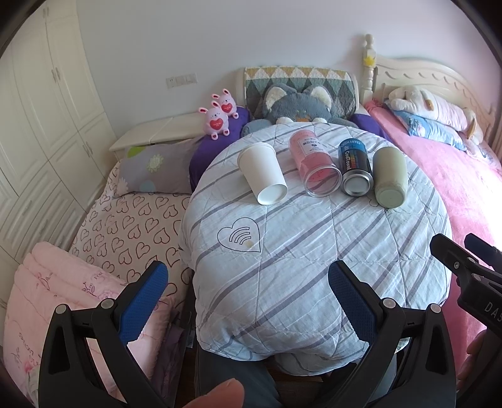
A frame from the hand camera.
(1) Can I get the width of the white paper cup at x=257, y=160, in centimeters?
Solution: 5.8 centimeters
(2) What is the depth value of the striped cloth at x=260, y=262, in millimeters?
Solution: 253 millimeters
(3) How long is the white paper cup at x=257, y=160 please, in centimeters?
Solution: 10.8 centimeters
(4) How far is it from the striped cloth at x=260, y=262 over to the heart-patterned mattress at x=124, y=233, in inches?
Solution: 35.9 inches
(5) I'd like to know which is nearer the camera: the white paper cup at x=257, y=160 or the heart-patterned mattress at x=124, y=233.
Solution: the white paper cup
